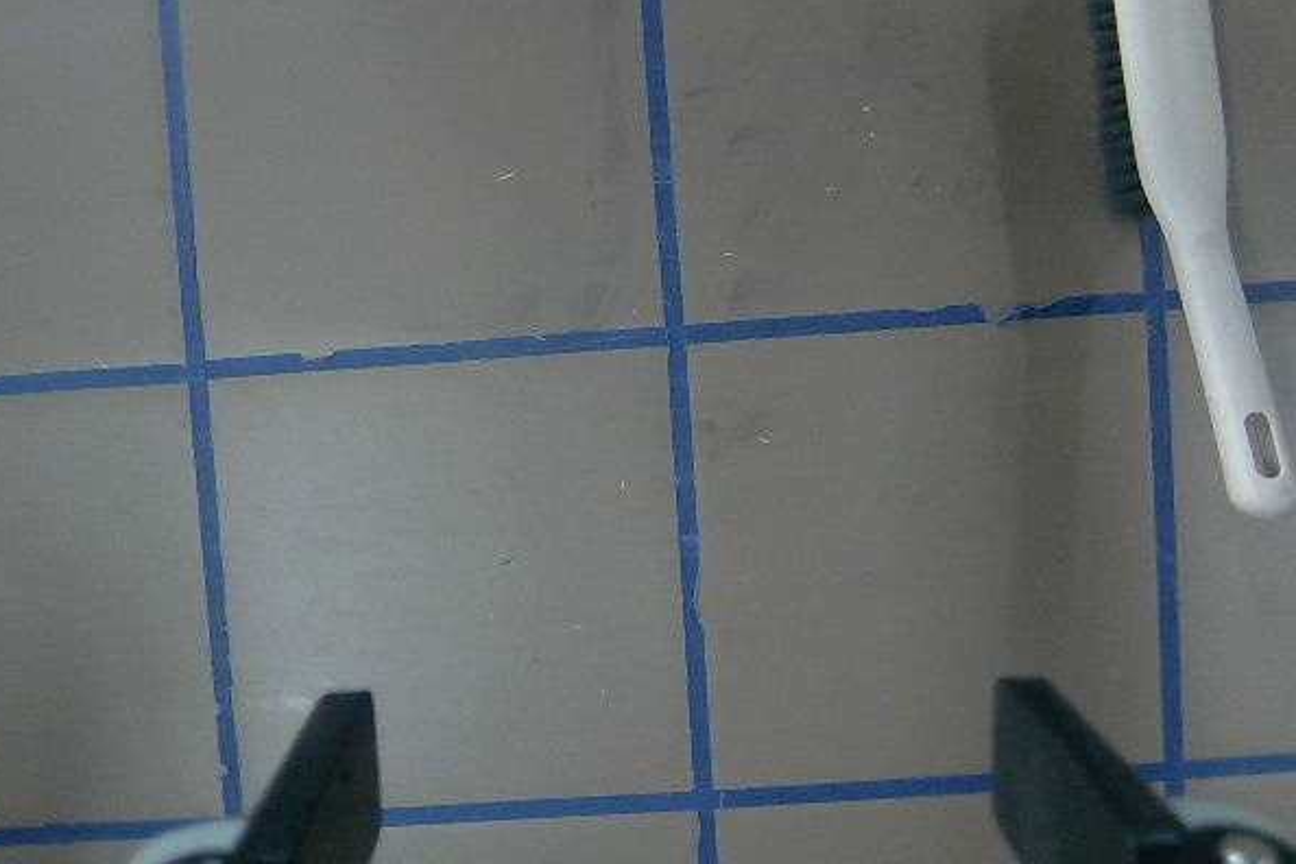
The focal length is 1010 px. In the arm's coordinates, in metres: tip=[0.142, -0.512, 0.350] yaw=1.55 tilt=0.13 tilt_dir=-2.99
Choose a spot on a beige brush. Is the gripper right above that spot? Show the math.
Beige brush: pixel (1179, 147)
Spot straight below the gripper: (649, 473)
Gap right in the picture ≈ 0.235 m
Gap up in the picture ≈ 0.145 m
Picture right, in the arm's axes = (cos(yaw), sin(yaw)) = (cos(1.55), sin(1.55)) = (0.021, 1.000)
Picture up, in the arm's axes = (-sin(yaw), cos(yaw)) = (-1.000, 0.021)
Move = gap right * picture right + gap up * picture up = 0.235 * (0.021, 1.000) + 0.145 * (-1.000, 0.021) = (-0.140, 0.238) m
Target = tip + move = (0.142, -0.512) + (-0.140, 0.238) = (0.002, -0.274) m
Distance to move = sqrt((-0.140)^2 + 0.238^2) = 0.276 m
Lined up (within 0.02 m)? 0.276 >= 0.02, so no
